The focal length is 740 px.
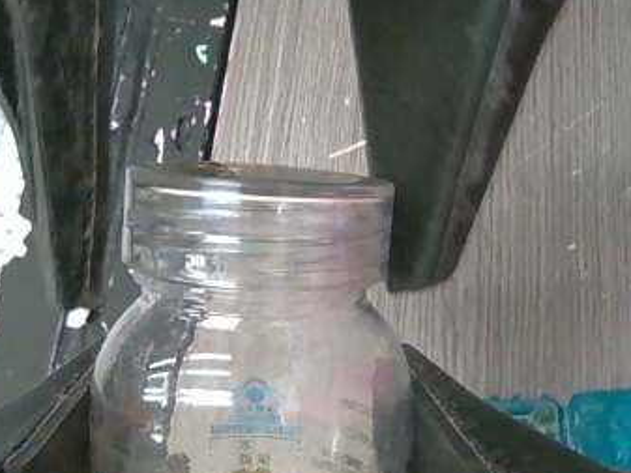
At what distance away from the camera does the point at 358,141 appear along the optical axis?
361 mm

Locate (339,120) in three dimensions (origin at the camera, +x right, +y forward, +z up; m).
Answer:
(0.012, 0.368, 0.057)

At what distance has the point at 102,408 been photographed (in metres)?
0.10

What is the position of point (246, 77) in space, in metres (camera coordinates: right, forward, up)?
(-0.037, 0.391, 0.084)

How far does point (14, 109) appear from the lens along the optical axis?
0.348 ft

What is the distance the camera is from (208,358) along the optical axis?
0.10m

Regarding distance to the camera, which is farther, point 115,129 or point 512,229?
point 115,129

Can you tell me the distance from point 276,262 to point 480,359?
232 millimetres

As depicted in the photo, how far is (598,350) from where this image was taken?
0.980ft

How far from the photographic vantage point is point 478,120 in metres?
0.11

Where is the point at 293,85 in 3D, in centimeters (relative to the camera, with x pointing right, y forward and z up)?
(-1.2, 38.2, 7.8)

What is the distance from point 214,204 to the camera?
0.09 meters

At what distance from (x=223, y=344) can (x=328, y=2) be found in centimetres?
33.2

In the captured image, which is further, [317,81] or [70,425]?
[317,81]

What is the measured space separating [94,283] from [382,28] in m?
0.07

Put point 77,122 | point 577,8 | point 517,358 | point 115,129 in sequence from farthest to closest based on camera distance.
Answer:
point 115,129, point 577,8, point 517,358, point 77,122

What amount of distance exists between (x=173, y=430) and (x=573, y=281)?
0.25 m

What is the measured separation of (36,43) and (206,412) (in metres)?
0.05

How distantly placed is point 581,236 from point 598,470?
0.815 ft

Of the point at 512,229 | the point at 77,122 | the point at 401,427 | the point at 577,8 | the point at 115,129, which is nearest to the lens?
the point at 77,122

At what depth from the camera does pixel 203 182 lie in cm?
9.4

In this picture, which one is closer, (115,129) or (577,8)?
(577,8)

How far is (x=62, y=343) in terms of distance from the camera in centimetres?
35.6
